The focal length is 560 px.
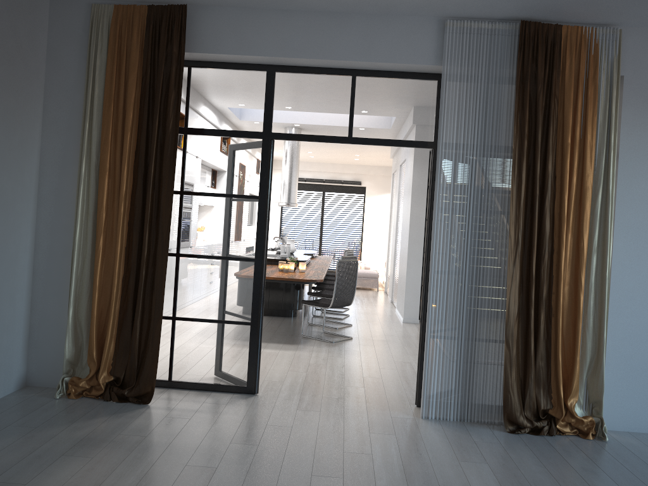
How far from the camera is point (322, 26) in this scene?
4.36 meters

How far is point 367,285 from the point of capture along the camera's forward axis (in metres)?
12.9

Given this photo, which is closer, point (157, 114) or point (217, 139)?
point (157, 114)

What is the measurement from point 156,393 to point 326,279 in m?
5.98

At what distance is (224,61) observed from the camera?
4.59m

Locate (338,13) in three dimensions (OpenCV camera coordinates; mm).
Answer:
(110, -1665, 4351)

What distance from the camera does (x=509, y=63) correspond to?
4269 millimetres

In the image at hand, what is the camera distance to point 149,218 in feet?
14.0

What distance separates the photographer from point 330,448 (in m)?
3.58

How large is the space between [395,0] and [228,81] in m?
1.48

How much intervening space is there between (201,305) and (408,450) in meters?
2.01

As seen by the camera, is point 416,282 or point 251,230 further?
point 416,282

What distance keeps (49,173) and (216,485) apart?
9.25 ft

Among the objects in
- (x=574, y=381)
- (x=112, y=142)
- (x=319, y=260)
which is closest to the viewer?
(x=574, y=381)

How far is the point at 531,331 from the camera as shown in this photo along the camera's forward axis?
162 inches

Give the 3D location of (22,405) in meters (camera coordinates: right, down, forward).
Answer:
(-2.14, 1.26, 3.99)

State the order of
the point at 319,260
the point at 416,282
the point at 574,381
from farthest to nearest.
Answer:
the point at 319,260
the point at 416,282
the point at 574,381

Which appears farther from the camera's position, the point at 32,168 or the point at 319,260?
the point at 319,260

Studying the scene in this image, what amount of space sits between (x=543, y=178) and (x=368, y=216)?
12890 millimetres

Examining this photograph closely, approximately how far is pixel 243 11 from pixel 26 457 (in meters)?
3.39

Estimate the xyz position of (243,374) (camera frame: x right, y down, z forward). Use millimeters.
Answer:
(-657, 1198, 4603)

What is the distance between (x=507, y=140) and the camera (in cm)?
425

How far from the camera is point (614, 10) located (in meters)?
3.99
